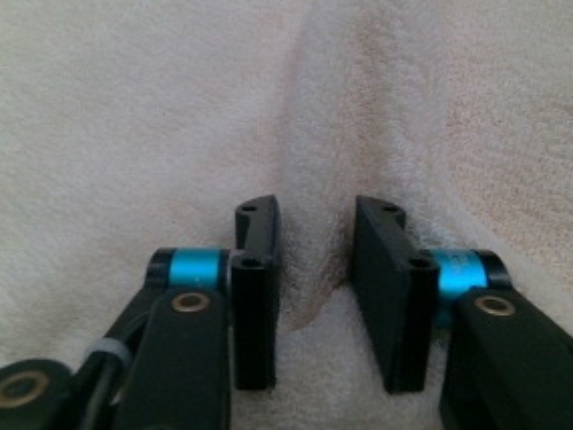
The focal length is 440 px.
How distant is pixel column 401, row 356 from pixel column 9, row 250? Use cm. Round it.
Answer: 10 cm
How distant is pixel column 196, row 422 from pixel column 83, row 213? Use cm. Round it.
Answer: 9 cm
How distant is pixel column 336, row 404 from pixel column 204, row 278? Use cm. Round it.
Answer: 3 cm
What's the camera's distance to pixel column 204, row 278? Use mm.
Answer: 80 mm
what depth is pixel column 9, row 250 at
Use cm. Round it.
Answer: 11 cm
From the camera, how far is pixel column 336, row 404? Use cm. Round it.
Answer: 8 cm
